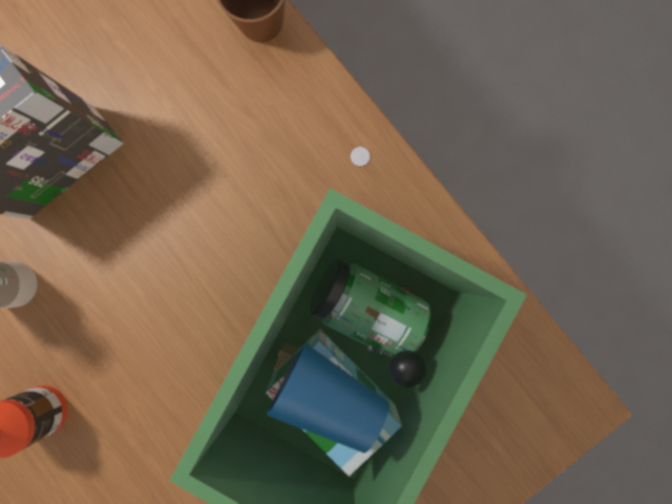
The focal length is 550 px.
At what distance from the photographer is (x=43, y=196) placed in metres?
0.69

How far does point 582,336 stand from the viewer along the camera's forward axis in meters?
1.61

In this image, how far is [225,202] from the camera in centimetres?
71.8

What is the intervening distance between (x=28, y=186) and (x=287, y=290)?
37.4 centimetres

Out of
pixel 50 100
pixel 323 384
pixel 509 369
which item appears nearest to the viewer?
pixel 323 384

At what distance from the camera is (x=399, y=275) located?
0.71 metres

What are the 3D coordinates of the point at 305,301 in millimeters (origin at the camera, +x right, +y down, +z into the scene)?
(-40, 65, 710)

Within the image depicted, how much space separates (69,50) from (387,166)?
0.45 meters

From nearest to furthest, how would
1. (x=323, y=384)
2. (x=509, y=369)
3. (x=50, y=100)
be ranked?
1. (x=323, y=384)
2. (x=50, y=100)
3. (x=509, y=369)

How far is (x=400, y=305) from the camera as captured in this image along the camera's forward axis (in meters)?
0.60

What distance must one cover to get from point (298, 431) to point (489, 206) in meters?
1.11

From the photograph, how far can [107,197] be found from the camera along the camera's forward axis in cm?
72.0

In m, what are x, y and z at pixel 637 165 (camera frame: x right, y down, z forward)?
(0.881, -0.252, 1.624)

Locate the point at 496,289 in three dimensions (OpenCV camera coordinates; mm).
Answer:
(143, 33, 493)

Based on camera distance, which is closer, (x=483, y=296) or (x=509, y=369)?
(x=483, y=296)

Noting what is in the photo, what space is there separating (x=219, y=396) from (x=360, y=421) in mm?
129

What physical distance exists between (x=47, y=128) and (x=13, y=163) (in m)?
0.06

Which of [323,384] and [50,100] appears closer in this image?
[323,384]

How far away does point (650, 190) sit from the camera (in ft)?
5.32

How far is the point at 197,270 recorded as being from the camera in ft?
2.35

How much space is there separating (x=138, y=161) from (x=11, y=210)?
6.43 inches

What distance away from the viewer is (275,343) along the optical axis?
709 mm
